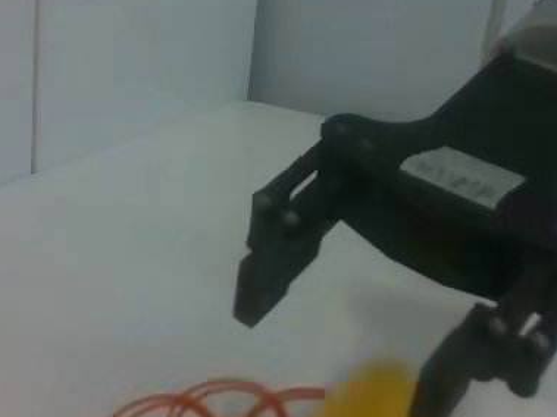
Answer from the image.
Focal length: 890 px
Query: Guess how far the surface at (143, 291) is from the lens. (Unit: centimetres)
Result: ~55.6cm
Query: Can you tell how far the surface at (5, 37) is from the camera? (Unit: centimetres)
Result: ~64.9cm
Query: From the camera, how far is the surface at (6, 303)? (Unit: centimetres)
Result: ~51.9cm
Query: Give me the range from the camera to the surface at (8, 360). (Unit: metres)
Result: ~0.462m
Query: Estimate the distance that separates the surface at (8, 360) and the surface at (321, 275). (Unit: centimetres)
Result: ~22.9cm
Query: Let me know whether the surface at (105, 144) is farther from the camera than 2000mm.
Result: No
